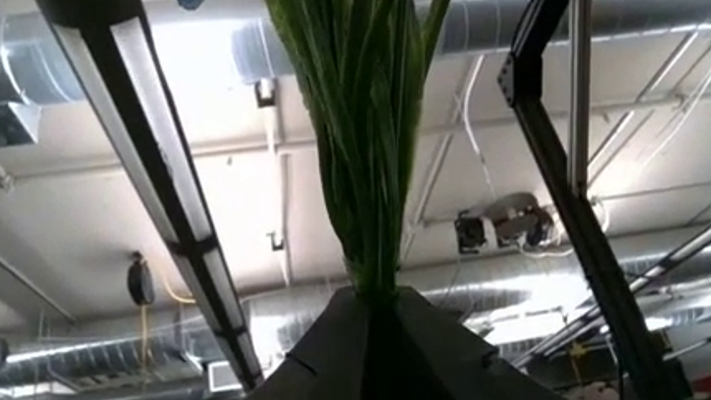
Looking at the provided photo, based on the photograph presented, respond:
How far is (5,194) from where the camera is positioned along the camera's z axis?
3.077 m

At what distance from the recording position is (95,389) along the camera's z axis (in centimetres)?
504.2

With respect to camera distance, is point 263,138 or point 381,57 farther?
point 263,138

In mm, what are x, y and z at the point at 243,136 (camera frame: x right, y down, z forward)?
(-633, -356, 3016)

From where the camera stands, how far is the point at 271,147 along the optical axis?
311.9 cm

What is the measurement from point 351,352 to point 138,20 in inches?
54.03

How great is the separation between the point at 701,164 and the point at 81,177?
4.224 m

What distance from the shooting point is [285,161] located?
3.278m

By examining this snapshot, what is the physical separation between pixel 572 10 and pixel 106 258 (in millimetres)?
3896

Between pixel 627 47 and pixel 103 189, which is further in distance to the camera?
pixel 103 189

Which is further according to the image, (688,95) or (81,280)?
(81,280)

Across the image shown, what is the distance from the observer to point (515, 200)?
4.081 meters

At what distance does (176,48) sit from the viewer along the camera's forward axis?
6.055ft

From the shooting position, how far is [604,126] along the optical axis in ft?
11.118

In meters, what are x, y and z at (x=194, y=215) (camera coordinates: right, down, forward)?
(-0.631, 0.062, 2.060)

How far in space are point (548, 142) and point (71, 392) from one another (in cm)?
550.7

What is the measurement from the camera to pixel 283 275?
451.7 centimetres

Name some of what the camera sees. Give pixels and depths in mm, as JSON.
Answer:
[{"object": "green stems", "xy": [364, 108], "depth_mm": 110}]
